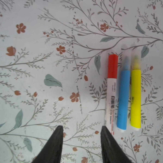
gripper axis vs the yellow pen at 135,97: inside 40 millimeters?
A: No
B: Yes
A
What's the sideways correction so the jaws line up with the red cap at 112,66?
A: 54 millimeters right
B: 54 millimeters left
A
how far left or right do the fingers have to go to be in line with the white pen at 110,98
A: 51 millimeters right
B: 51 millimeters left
A
